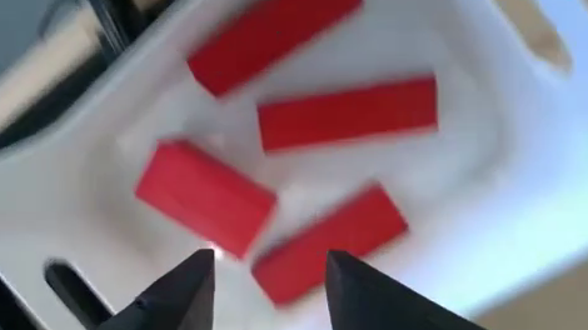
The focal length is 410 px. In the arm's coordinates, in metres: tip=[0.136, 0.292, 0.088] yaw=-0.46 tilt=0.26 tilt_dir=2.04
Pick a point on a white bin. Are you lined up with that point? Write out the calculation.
White bin: at (513, 185)
Where the gripper would land: (301, 200)
Error right in the picture ≈ 0.097 m
Error up in the picture ≈ 0.009 m
Picture right, in the arm's axes = (cos(yaw), sin(yaw)) = (cos(-0.46), sin(-0.46)) = (0.896, -0.444)
Picture up, in the arm's axes = (-sin(yaw), cos(yaw)) = (0.444, 0.896)
Move = error right × picture right + error up × picture up = 0.097 × (0.896, -0.444) + 0.009 × (0.444, 0.896) = (0.091, -0.035) m
New position = tip + move = (0.136, 0.292) + (0.091, -0.035) = (0.227, 0.257) m
Length of the move = √(0.091² + (-0.035)²) = 0.097 m
Lined up (within 0.02 m)? 0.097 ≥ 0.02, so no
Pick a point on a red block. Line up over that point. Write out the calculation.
Red block: at (302, 9)
Where the gripper would land: (301, 200)
Error right in the picture ≈ -0.001 m
Error up in the picture ≈ 0.089 m
Picture right, in the arm's axes = (cos(yaw), sin(yaw)) = (cos(-0.46), sin(-0.46)) = (0.896, -0.444)
Picture up, in the arm's axes = (-sin(yaw), cos(yaw)) = (0.444, 0.896)
Move = error right × picture right + error up × picture up = -0.001 × (0.896, -0.444) + 0.089 × (0.444, 0.896) = (0.039, 0.080) m
New position = tip + move = (0.136, 0.292) + (0.039, 0.080) = (0.175, 0.372) m
Length of the move = √(0.039² + 0.080²) = 0.089 m
Already lined up (within 0.02 m)? 0.089 ≥ 0.02, so no
